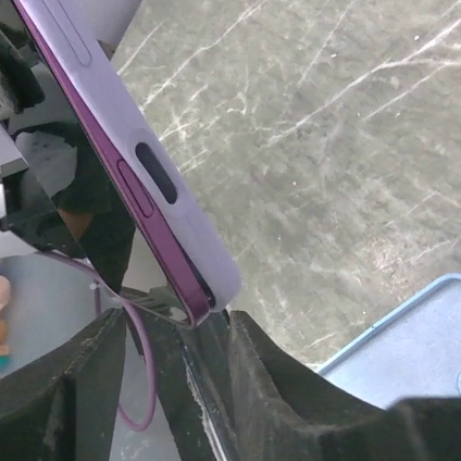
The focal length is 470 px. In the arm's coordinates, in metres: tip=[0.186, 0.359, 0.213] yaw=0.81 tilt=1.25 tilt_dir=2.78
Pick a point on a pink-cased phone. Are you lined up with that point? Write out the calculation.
Pink-cased phone: pixel (173, 223)
Where the gripper would land if lowered straight down: (440, 333)
Offset right in the image ≈ 0.019 m, ignoring height (the point only appears left of the landing spot because of the viewpoint)
Offset up in the image ≈ 0.024 m
Image right, in the arm's axes = (cos(yaw), sin(yaw)) = (cos(0.81), sin(0.81)) = (0.689, 0.724)
Image up, in the arm's axes = (-sin(yaw), cos(yaw)) = (-0.724, 0.689)
Move = offset right × image right + offset up × image up = 0.019 × (0.689, 0.724) + 0.024 × (-0.724, 0.689) = (-0.004, 0.030) m
New position = tip + move = (0.186, 0.359) + (-0.004, 0.030) = (0.182, 0.389) m
Length of the move = √((-0.004)² + 0.030²) = 0.030 m
Lined up (within 0.02 m)? 0.030 ≥ 0.02, so no
